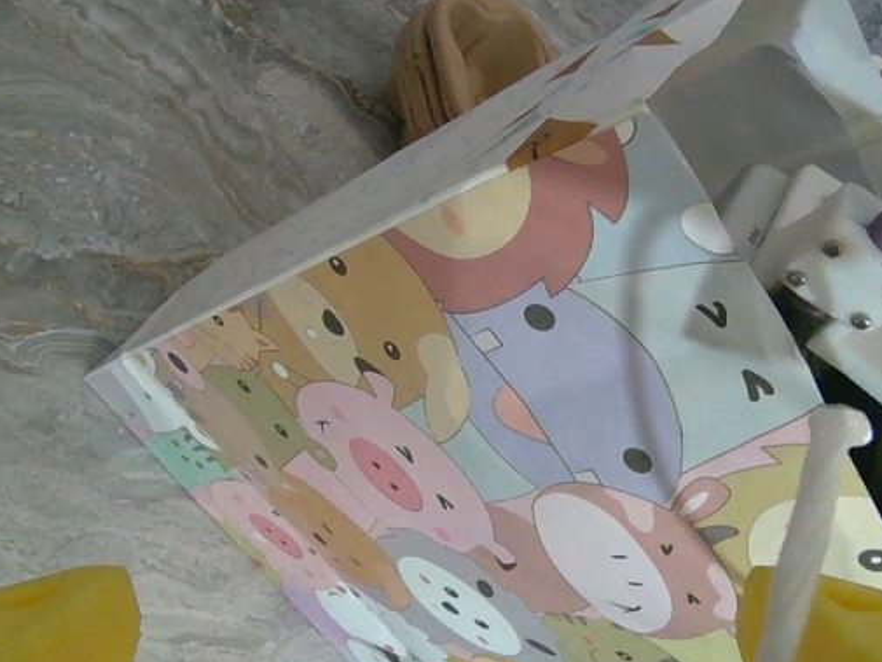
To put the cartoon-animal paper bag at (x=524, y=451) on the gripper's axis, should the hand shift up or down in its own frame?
down
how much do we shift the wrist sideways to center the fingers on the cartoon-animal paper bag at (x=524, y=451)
0.021m to the right
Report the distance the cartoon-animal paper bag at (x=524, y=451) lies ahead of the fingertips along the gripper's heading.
about 0.071m
